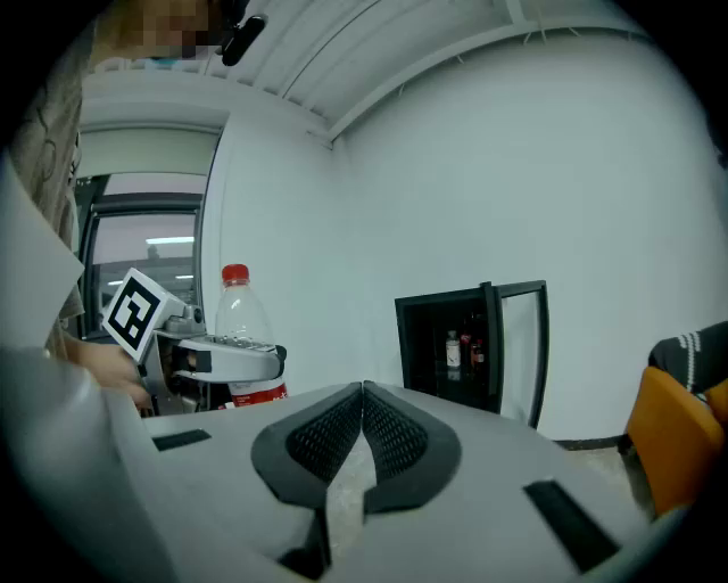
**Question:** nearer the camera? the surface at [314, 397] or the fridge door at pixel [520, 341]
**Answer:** the surface at [314, 397]

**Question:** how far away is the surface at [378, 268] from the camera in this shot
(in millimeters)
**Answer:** about 1209 mm

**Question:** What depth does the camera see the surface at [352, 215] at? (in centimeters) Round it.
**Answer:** about 133 cm

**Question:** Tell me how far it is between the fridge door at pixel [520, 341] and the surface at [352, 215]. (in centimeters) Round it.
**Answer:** about 141 cm

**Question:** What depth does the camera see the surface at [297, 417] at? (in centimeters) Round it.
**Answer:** about 6 cm

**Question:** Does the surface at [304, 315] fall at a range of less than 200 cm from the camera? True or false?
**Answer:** true

